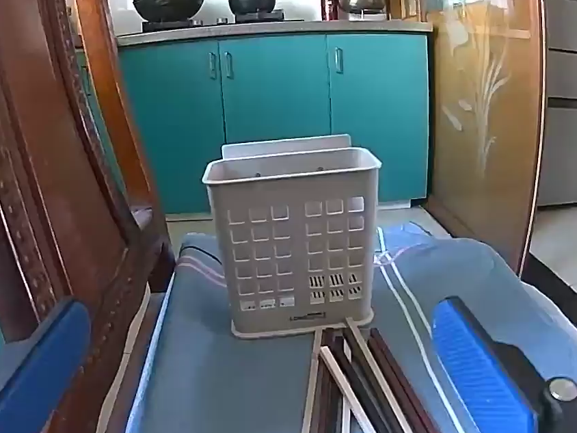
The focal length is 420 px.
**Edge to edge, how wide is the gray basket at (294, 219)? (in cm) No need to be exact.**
approximately 13 cm

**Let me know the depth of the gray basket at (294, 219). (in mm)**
approximately 333 mm

